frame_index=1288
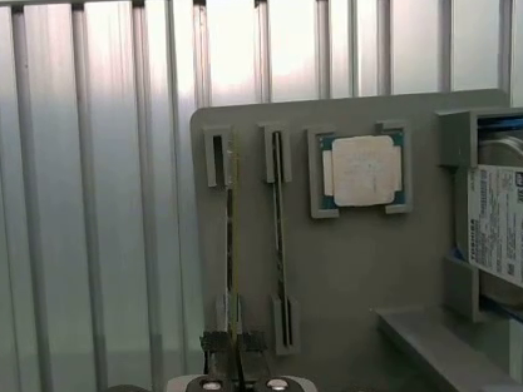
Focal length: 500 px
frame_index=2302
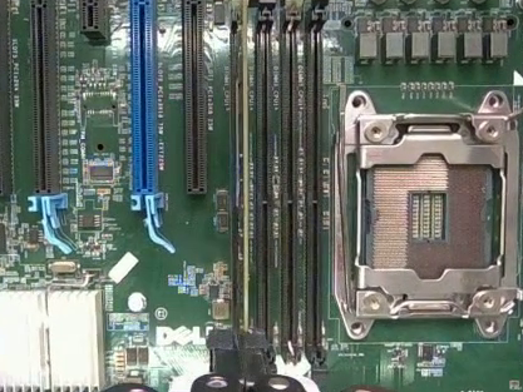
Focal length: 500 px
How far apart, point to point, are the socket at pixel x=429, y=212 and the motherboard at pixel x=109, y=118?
13.9 cm

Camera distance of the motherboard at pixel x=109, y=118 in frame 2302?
20.1 cm

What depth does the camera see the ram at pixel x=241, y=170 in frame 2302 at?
20.5 cm

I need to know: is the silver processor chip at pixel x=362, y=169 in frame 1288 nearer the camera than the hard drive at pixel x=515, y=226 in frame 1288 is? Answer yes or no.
no

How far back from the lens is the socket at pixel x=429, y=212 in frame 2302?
21.3 cm

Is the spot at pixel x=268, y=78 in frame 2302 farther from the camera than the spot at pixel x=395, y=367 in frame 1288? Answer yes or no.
no

